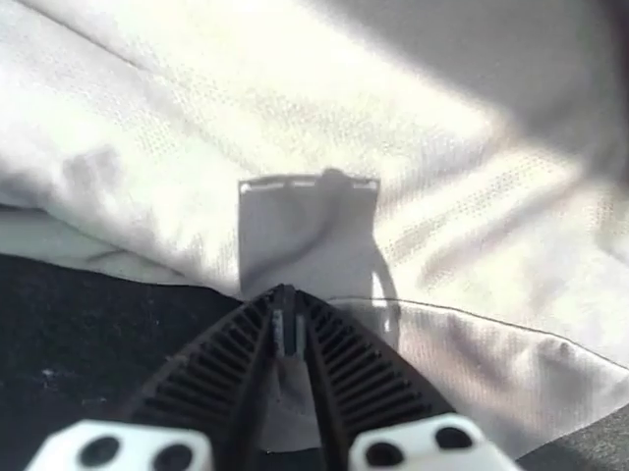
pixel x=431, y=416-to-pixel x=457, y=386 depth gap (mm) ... 70
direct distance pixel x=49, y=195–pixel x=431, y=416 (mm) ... 129
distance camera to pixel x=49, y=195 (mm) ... 143
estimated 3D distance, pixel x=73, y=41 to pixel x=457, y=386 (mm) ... 168
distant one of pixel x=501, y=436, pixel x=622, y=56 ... pixel x=501, y=436
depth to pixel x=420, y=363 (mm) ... 153
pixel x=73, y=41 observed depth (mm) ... 139
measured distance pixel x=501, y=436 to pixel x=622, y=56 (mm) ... 128
